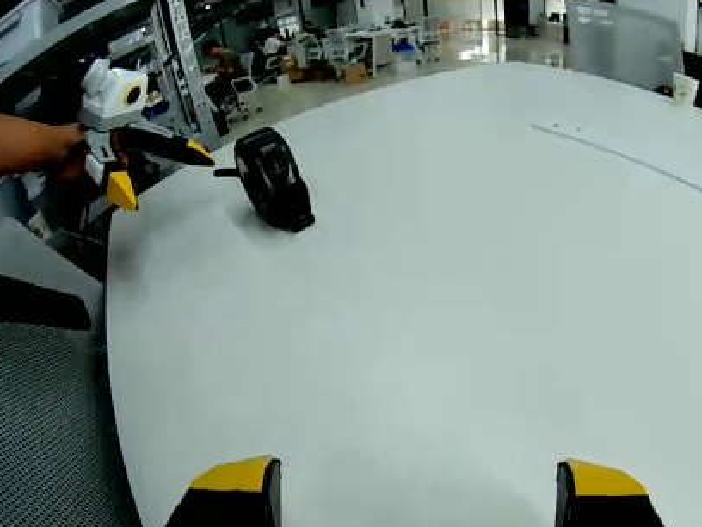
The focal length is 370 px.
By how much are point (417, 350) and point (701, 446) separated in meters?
0.18

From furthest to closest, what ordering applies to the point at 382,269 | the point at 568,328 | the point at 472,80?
the point at 472,80 > the point at 382,269 > the point at 568,328

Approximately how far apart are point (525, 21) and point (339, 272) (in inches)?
256.39

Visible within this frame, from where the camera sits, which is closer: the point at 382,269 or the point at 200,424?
the point at 200,424

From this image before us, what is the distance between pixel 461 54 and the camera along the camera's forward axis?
425.2 centimetres

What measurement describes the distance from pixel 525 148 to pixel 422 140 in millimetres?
133

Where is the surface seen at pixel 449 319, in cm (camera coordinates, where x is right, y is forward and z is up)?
(6.2, 22.1, -3.5)

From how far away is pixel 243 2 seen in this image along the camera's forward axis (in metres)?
5.04

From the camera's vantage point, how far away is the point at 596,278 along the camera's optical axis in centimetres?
21.4

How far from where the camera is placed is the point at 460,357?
198 millimetres

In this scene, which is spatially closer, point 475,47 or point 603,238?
point 603,238

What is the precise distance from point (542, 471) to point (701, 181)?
40.2 centimetres

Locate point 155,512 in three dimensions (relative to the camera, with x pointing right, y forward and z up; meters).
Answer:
(-0.127, 0.158, -0.142)

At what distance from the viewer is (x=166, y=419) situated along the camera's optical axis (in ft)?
0.69

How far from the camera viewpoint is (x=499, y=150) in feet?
1.27

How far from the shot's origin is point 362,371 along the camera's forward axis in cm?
20.7

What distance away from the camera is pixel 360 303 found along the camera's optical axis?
24.9cm
